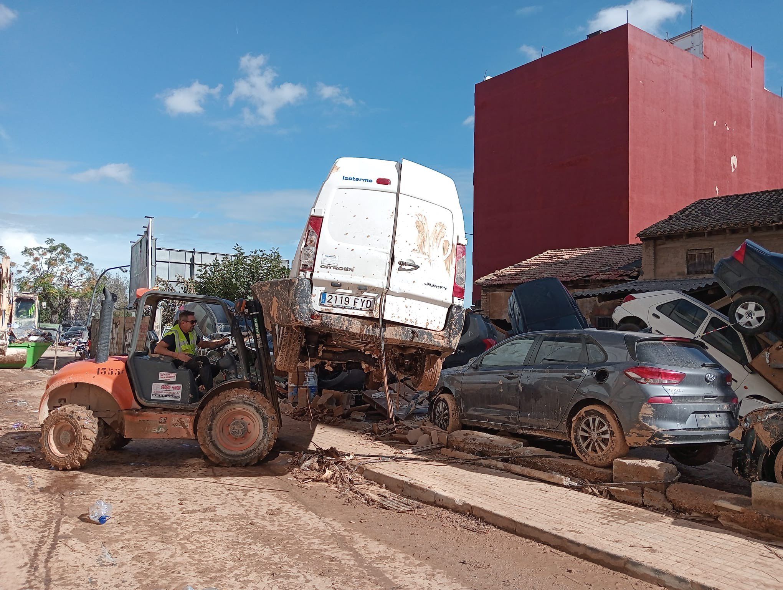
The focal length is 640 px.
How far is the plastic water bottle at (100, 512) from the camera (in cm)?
534.8
